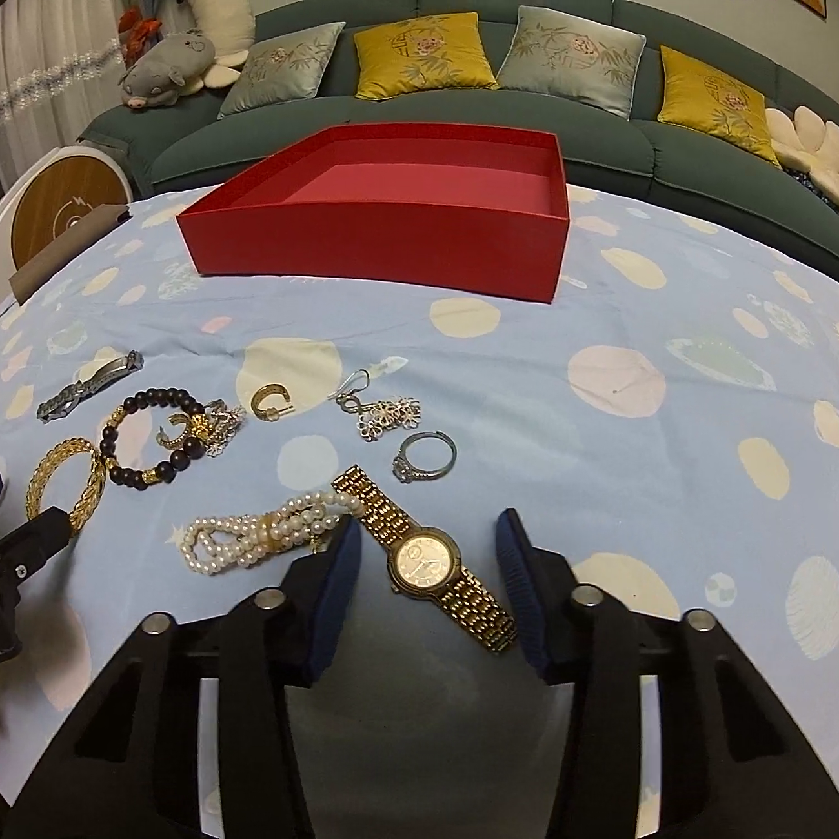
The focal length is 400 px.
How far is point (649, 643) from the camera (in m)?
0.063
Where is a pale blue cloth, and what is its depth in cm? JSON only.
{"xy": [423, 735], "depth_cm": 8.5}
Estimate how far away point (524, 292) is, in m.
0.193
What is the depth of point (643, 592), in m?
0.106
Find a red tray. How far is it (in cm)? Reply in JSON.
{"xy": [466, 208], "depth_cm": 16.4}
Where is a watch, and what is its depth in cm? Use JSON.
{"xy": [423, 557], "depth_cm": 11.5}
